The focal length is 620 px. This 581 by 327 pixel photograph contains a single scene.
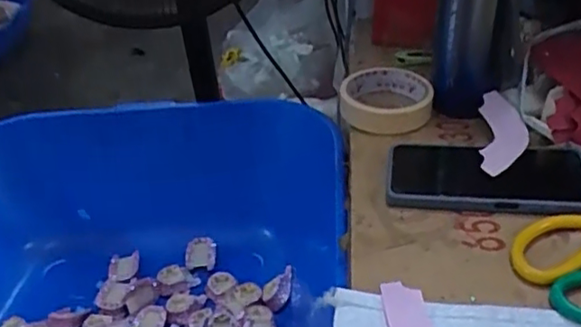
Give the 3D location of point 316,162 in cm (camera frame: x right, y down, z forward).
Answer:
(3.8, -0.2, 92.7)

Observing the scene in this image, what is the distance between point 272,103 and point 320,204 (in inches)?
10.65

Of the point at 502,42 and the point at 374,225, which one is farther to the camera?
the point at 502,42

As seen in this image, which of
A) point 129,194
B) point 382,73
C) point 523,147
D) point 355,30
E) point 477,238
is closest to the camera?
point 477,238

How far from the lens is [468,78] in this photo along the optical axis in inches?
23.52

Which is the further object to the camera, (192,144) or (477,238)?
(192,144)

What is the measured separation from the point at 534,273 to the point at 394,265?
9.7cm

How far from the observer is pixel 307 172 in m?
0.952

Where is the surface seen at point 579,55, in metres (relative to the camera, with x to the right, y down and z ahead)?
(0.258, -0.096, 0.554)

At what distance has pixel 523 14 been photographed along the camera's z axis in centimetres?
63.8

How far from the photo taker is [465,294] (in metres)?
0.436

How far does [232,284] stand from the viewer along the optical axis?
29.78 inches

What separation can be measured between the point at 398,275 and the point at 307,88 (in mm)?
962

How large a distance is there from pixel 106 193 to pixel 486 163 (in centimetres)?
62.2

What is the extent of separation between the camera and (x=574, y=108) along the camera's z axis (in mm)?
541

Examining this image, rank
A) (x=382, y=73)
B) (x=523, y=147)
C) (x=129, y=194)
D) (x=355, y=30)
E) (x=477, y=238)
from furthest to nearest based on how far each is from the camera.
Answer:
(x=129, y=194)
(x=355, y=30)
(x=382, y=73)
(x=523, y=147)
(x=477, y=238)

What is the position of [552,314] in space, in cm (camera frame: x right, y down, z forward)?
(17.3, 9.9, 40.9)

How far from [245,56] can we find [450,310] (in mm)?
1078

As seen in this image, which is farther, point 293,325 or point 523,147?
point 293,325

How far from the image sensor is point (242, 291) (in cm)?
74.6

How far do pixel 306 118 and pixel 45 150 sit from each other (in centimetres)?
35.5

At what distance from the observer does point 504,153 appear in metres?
0.531

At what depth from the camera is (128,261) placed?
32.05 inches
